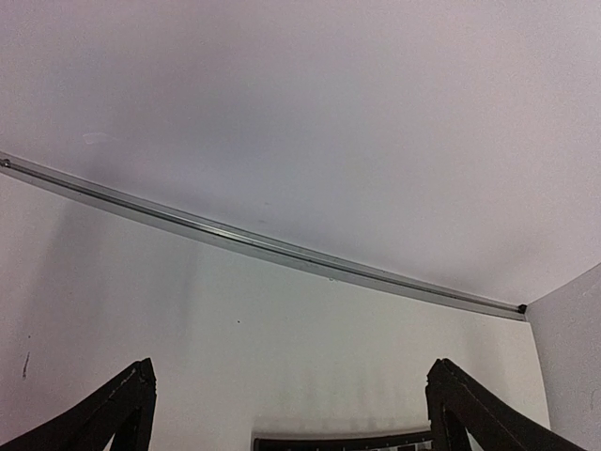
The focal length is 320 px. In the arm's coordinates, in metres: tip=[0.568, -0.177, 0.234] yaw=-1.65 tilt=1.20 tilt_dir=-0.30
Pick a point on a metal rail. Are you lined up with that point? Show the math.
Metal rail: pixel (180, 223)
Going straight down, the gripper lands at: (171, 414)
Gap right in the image ≈ -0.029 m (measured in the arm's xy plane; from this camera angle, the point appears right of the landing spot)
Gap up in the image ≈ 0.214 m
Image right, in the arm's axes = (cos(yaw), sin(yaw)) = (cos(-1.65), sin(-1.65)) = (-0.079, -0.997)
Image up, in the arm's axes = (-sin(yaw), cos(yaw)) = (0.997, -0.079)
Move = gap right * image right + gap up * image up = -0.029 * (-0.079, -0.997) + 0.214 * (0.997, -0.079) = (0.216, 0.012) m
New position = tip + move = (0.568, -0.177) + (0.216, 0.012) = (0.784, -0.165) m
Length of the move = sqrt(0.216^2 + 0.012^2) = 0.216 m
Lined up (within 0.02 m)? 0.216 >= 0.02, so no
